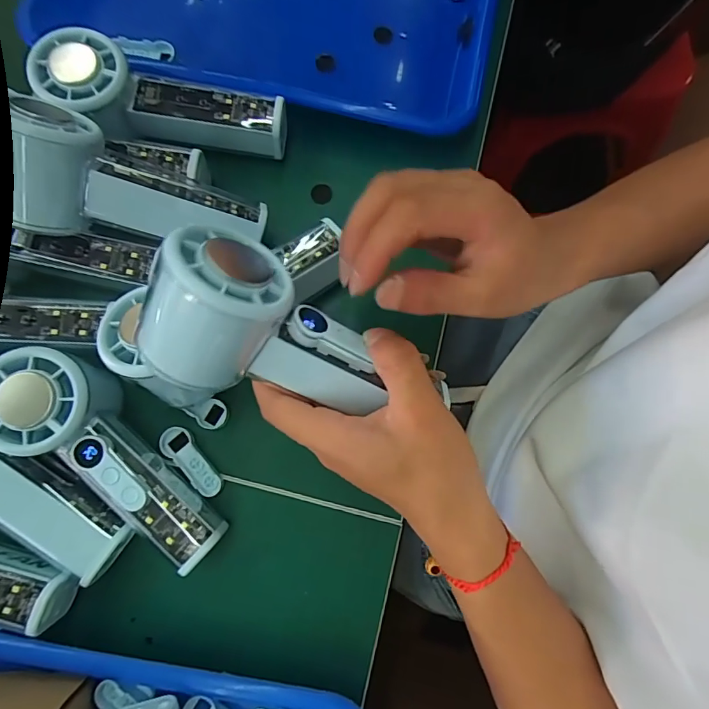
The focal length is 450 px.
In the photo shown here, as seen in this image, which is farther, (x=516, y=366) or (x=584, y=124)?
(x=584, y=124)

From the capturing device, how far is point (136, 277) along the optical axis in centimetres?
27.6

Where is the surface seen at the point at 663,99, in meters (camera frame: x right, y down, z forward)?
(0.506, -0.417, 0.729)

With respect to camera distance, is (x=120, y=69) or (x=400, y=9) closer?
(x=120, y=69)

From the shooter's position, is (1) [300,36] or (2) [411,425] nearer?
(2) [411,425]

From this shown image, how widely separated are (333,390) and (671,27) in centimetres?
69.2

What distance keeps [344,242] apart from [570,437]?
0.552 ft

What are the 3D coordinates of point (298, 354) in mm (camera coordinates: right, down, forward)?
(-26, 0, 207)

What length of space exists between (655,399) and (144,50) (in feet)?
1.323

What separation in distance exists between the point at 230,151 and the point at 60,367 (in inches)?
7.22

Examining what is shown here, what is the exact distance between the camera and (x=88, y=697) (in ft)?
0.784

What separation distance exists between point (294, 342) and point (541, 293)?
0.127 meters

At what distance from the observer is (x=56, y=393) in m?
0.239

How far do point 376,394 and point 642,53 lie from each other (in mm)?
670

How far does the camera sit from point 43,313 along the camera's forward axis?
26.5 centimetres

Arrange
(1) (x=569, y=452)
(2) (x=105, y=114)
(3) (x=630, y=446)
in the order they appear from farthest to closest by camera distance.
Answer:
(2) (x=105, y=114) > (1) (x=569, y=452) > (3) (x=630, y=446)

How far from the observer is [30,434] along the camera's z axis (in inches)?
9.25

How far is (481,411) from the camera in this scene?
13.66 inches

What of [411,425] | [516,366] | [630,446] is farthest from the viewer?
[516,366]

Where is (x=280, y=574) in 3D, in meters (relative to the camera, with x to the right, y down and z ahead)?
(-0.047, 0.140, 0.282)

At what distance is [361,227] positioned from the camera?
0.193 m

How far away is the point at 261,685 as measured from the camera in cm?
24.4

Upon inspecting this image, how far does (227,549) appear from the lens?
28.0 centimetres
